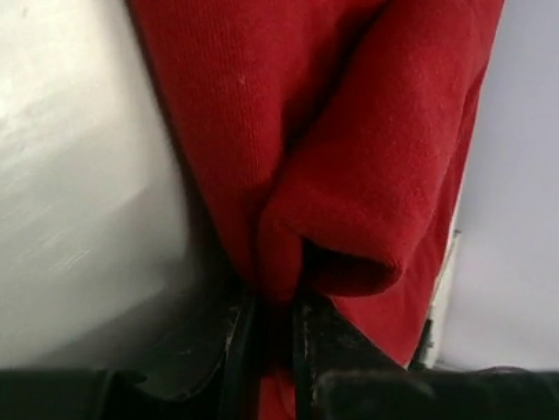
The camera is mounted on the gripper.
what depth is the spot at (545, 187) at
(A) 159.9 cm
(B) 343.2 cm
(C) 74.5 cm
(C) 74.5 cm
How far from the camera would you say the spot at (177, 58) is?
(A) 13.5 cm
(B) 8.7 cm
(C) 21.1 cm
(B) 8.7 cm
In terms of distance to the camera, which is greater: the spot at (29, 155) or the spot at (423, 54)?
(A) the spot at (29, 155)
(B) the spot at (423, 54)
(B) the spot at (423, 54)
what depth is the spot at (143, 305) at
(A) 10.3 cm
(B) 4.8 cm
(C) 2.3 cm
(A) 10.3 cm
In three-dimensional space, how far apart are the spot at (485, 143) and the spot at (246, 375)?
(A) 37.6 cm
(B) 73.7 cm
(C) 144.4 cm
(B) 73.7 cm
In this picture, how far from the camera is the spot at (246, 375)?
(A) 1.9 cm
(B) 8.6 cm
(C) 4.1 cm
(B) 8.6 cm
